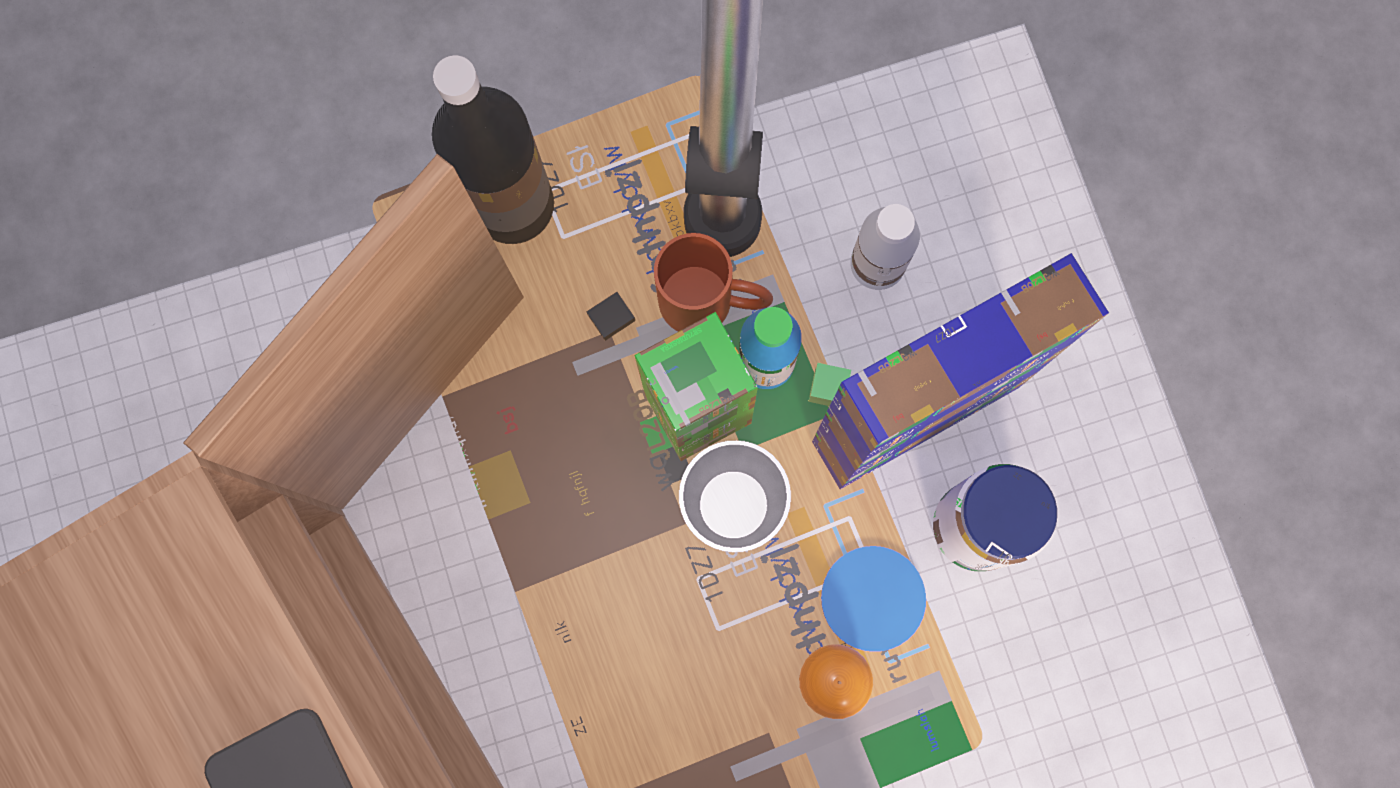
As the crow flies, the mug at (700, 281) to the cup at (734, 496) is 0.20 metres.
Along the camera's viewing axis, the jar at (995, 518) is 1.12 metres out.
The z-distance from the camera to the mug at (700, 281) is 1.30 metres.
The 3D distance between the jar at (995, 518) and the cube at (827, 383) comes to 0.21 metres.
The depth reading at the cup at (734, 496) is 1.26 metres.
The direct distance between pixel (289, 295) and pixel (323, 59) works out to 0.81 metres.
